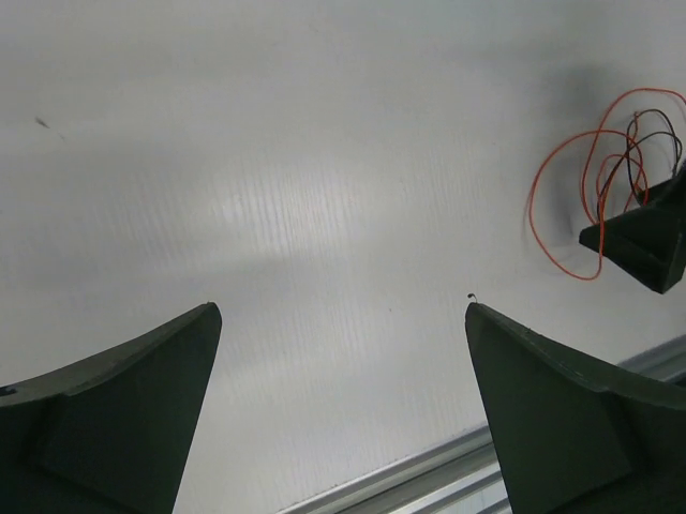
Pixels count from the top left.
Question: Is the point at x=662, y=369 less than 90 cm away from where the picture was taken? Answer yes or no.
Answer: yes

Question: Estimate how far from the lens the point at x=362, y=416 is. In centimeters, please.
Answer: 30.7 cm

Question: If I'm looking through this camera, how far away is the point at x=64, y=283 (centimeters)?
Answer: 22.8 cm

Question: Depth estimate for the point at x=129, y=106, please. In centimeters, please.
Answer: 23.1 cm

